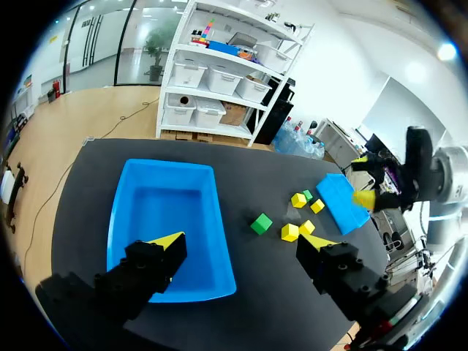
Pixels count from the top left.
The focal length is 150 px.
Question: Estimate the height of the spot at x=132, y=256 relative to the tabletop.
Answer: about 19.0 centimetres

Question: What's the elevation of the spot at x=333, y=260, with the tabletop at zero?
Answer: about 22.7 centimetres

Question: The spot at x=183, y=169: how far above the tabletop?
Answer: about 6.3 centimetres

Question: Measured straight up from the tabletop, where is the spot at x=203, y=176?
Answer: about 5.0 centimetres

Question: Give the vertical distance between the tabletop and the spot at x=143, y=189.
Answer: about 0.0 centimetres

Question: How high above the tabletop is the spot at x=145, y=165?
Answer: about 6.3 centimetres

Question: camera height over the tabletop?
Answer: about 27.5 centimetres

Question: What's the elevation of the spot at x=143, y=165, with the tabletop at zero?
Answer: about 6.3 centimetres

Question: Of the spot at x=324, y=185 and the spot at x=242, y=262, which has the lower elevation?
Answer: the spot at x=242, y=262

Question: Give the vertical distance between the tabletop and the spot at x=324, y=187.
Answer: about 3.3 centimetres

